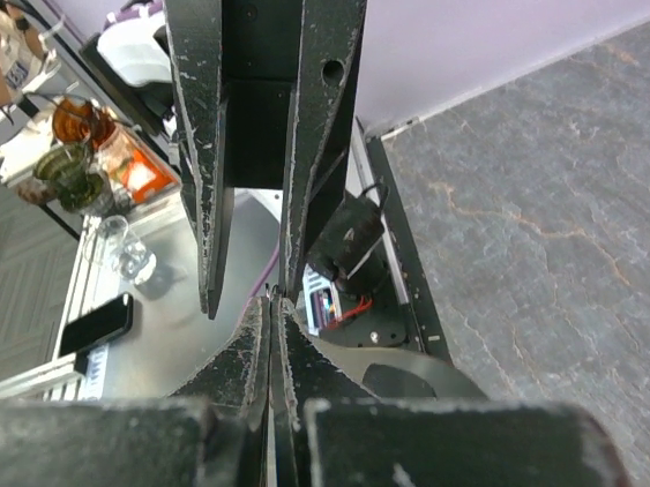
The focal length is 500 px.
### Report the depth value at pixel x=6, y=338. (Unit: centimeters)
about 226 cm

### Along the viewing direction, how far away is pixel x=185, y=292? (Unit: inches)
about 30 in

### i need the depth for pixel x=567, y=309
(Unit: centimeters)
about 52 cm

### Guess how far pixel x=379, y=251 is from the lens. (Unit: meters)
about 0.65 m

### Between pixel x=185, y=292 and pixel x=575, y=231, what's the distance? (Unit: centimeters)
about 53 cm

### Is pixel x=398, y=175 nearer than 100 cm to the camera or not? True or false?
true

